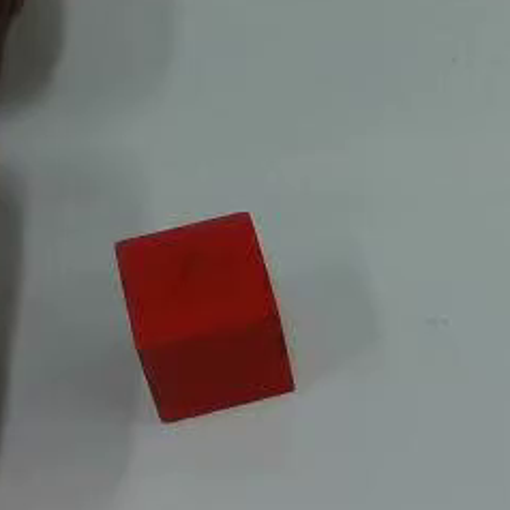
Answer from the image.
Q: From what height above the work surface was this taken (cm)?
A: about 38.5 cm
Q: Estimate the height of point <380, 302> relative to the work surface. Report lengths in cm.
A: about 0.0 cm
